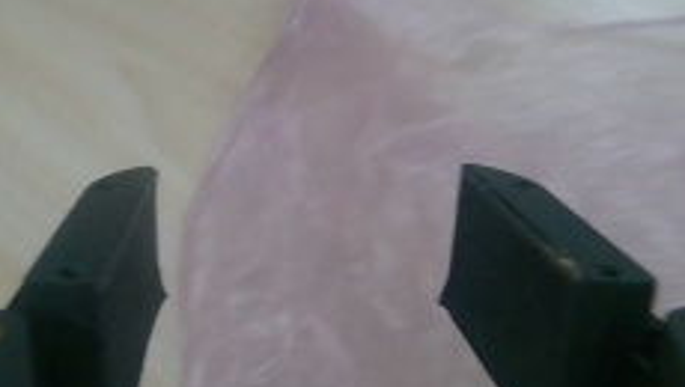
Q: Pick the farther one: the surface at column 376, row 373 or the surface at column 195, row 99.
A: surface at column 195, row 99
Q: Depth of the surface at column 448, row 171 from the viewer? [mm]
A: 188
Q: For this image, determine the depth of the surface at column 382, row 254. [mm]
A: 173
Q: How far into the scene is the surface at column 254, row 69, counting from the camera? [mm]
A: 208
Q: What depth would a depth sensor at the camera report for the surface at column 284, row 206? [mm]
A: 180
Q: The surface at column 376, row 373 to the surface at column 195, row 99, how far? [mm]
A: 101
